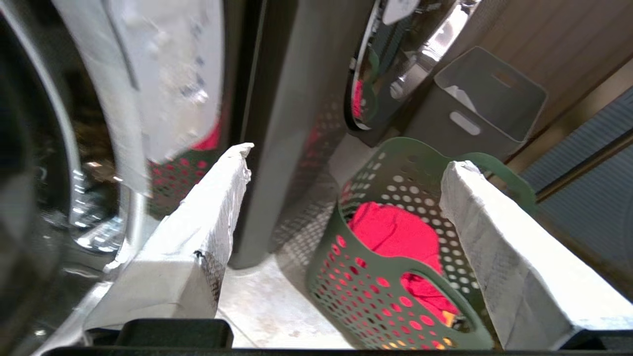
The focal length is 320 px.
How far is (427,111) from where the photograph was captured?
0.781 meters

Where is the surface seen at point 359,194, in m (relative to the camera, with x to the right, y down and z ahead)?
(0.090, 0.025, 0.680)

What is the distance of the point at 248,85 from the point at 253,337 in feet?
1.597

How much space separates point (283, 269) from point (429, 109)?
1.660 ft

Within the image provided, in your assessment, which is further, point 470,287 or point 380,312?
point 470,287

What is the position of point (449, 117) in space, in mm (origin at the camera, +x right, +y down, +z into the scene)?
(314, -152, 758)

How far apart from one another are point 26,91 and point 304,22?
0.610 feet

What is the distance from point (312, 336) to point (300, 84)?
502mm

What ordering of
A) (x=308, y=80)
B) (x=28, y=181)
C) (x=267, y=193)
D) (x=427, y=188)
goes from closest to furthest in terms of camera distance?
(x=28, y=181)
(x=308, y=80)
(x=267, y=193)
(x=427, y=188)

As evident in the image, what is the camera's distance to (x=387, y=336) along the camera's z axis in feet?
1.678

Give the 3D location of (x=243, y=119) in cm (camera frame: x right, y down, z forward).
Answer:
(-7.3, -6.2, 32.1)

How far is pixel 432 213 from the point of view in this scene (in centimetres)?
63.1

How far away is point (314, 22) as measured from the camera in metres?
0.262

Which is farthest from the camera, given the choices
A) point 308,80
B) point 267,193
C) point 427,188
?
point 427,188

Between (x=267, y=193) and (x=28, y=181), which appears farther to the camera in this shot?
(x=267, y=193)

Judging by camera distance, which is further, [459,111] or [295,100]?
[459,111]

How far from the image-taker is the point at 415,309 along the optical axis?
425mm

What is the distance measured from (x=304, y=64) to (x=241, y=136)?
0.100 meters

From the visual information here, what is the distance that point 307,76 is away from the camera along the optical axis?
31.5 centimetres

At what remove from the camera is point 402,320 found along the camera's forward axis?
17.88 inches

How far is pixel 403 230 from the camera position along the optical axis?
2.107ft

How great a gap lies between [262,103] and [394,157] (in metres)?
0.362

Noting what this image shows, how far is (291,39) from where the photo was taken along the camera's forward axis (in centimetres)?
26.3
